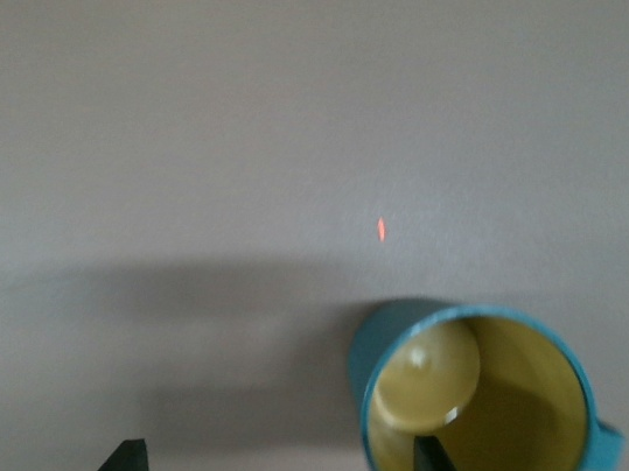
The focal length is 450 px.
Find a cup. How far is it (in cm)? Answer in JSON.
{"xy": [480, 378], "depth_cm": 24.7}
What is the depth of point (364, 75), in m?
0.25
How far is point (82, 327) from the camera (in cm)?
25.2
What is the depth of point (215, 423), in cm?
25.4
